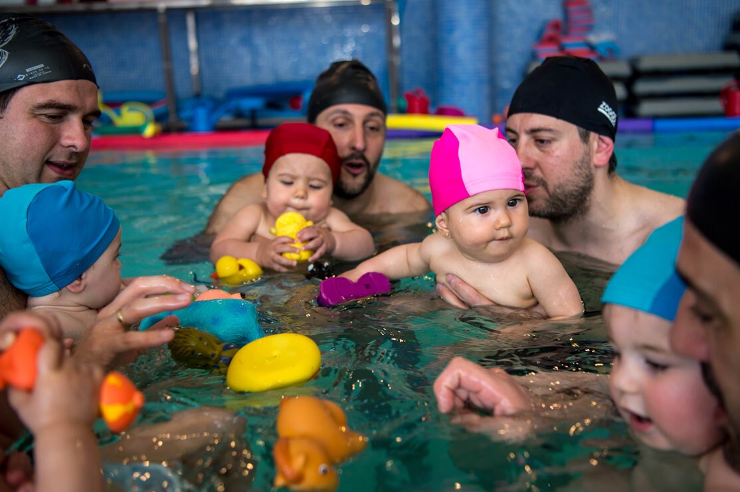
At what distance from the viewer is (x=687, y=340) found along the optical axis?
5.12 ft

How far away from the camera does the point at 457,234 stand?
3218mm

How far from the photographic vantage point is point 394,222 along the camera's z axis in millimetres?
5343

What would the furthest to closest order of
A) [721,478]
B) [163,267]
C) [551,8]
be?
[551,8] > [163,267] > [721,478]

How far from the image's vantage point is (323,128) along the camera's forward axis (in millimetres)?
4921

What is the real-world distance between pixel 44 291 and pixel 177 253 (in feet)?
7.24

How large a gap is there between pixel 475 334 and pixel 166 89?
32.1 ft

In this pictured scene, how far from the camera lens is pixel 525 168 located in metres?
3.81

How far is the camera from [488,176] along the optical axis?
3043 mm

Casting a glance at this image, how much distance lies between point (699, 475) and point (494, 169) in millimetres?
1593

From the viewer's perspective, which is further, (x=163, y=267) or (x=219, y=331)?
(x=163, y=267)

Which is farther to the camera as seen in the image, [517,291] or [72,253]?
[517,291]

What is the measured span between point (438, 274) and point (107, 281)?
60.4 inches

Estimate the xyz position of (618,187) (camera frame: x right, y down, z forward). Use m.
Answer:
(1.38, -0.32, 3.96)

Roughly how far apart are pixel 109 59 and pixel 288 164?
9.39 m

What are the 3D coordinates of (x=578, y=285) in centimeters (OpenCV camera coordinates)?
(106, 20, 364)

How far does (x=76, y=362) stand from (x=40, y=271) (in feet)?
3.43

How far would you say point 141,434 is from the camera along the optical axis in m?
2.06

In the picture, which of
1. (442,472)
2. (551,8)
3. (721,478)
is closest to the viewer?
(721,478)

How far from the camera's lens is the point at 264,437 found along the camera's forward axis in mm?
2061

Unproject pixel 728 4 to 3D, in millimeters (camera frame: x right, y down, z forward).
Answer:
(5874, -3952, 11706)

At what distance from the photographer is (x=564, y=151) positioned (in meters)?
3.79

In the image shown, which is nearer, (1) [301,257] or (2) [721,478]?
(2) [721,478]
